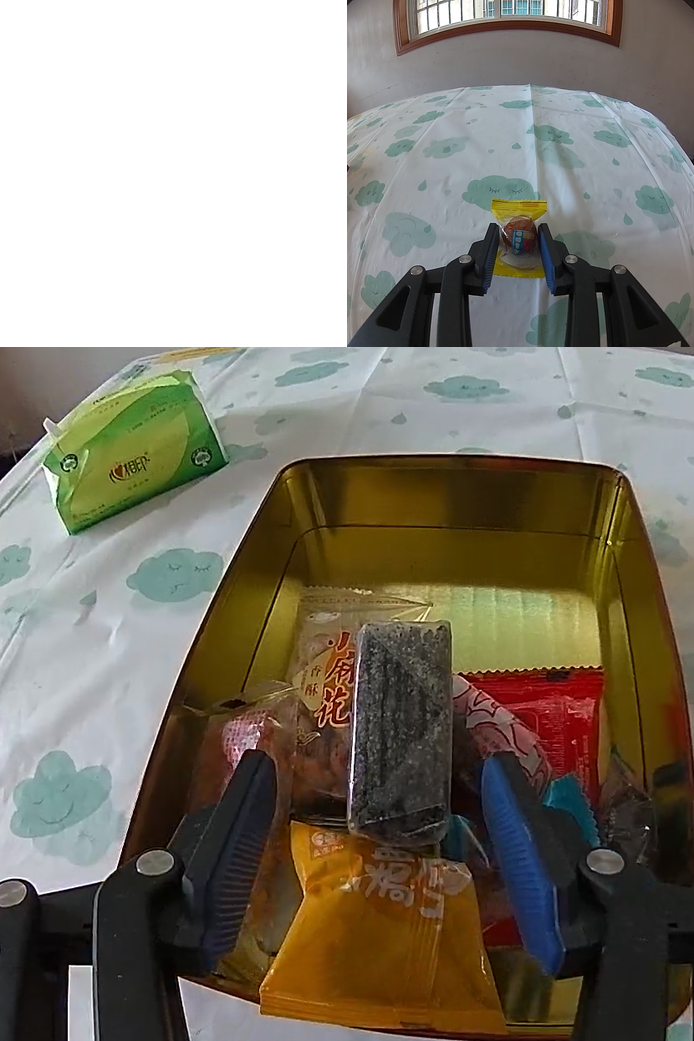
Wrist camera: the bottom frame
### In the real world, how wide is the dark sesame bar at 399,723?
approx. 0.027 m

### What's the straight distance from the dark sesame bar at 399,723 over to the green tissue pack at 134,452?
approx. 0.294 m

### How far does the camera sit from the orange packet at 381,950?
approx. 0.115 m

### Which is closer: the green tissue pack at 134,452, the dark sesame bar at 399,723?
the dark sesame bar

